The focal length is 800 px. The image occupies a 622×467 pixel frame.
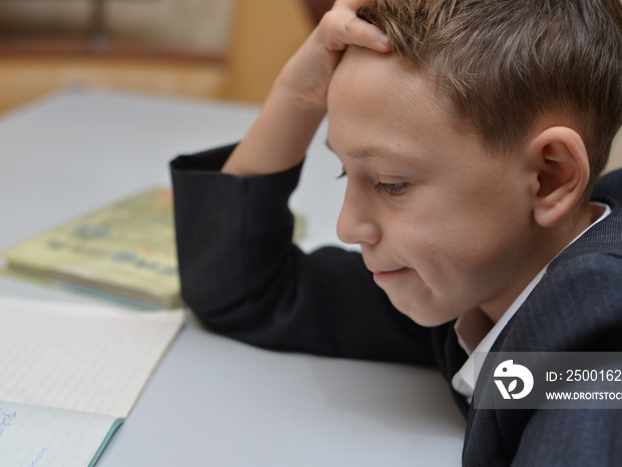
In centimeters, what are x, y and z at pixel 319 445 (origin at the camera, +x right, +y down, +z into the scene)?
(1, 16, 60)

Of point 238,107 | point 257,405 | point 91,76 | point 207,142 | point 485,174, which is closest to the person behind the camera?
point 485,174

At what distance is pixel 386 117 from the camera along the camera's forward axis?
1.79 ft

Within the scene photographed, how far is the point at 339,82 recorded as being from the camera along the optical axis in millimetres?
590

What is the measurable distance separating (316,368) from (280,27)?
134 centimetres

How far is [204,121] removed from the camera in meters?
1.56

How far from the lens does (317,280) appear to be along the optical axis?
0.77 meters

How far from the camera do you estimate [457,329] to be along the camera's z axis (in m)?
0.66

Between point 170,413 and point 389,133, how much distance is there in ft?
0.93

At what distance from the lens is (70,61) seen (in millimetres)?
2178

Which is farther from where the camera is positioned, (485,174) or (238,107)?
(238,107)

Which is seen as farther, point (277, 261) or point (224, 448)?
point (277, 261)

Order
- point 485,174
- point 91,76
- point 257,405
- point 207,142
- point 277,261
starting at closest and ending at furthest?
point 485,174, point 257,405, point 277,261, point 207,142, point 91,76

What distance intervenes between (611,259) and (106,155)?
3.39ft

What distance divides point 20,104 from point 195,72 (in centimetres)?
46

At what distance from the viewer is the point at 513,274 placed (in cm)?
58

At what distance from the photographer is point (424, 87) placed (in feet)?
1.76

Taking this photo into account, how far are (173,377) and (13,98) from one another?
1555mm

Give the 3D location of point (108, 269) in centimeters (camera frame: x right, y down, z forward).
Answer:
(-22, 4, 86)

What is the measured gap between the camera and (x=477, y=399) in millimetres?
543

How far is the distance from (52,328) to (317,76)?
0.34 m

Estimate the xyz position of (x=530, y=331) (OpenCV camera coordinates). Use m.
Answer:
(0.13, 0.06, 0.48)

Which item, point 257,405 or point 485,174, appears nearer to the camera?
point 485,174
